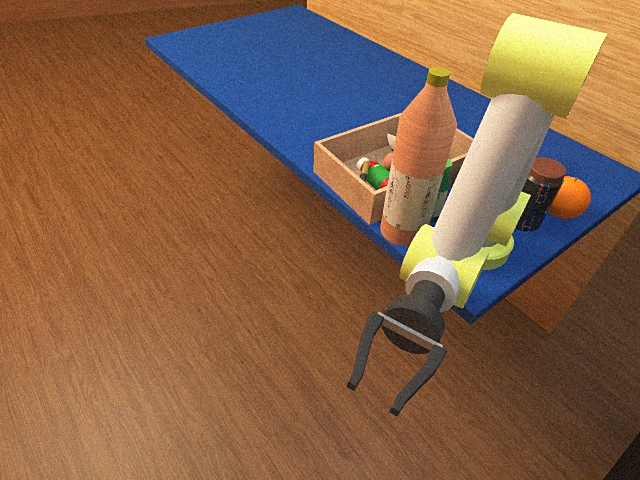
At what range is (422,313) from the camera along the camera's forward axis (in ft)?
1.732

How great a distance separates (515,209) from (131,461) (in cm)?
111.3

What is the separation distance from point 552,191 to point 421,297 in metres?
0.379

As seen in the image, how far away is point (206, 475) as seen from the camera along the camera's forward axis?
1.133 m

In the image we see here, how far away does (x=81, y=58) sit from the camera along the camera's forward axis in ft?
9.298

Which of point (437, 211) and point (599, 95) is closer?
point (437, 211)

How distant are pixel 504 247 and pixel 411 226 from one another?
0.542 ft

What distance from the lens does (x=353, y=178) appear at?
83.6 cm

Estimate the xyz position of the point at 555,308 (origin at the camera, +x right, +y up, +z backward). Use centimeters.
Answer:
(75.2, -21.9, -140.9)

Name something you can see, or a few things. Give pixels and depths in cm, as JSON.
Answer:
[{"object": "jar", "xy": [541, 192], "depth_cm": 77.8}]

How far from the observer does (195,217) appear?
1814 millimetres

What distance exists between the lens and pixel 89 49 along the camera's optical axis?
9.626ft

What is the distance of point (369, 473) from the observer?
1.148 metres

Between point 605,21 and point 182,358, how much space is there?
1.409 meters

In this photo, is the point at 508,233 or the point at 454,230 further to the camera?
the point at 508,233

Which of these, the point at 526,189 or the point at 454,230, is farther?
the point at 526,189

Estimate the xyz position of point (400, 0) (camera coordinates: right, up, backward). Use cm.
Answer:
(25.4, 75.5, -139.0)

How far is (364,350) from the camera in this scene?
51.0 cm
